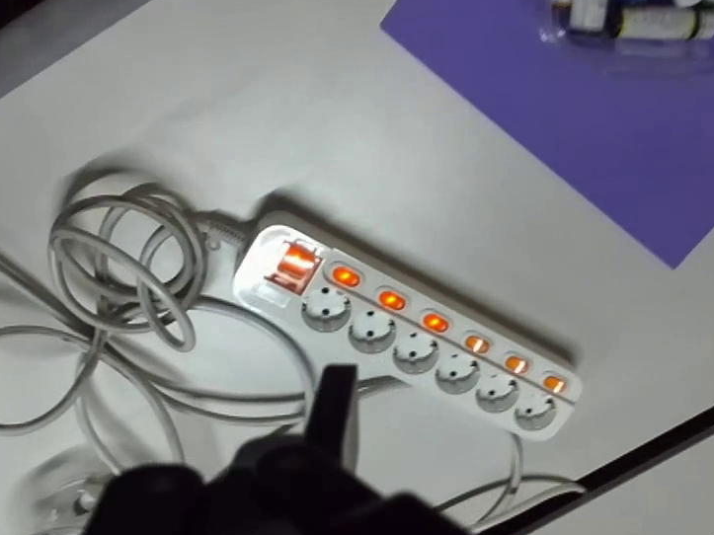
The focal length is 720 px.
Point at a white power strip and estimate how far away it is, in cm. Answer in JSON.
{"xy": [365, 318], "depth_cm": 58.9}
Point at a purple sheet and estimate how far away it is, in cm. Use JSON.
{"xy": [660, 143], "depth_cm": 59.0}
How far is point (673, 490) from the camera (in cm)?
75.7
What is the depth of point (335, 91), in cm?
53.3
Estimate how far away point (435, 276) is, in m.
0.610
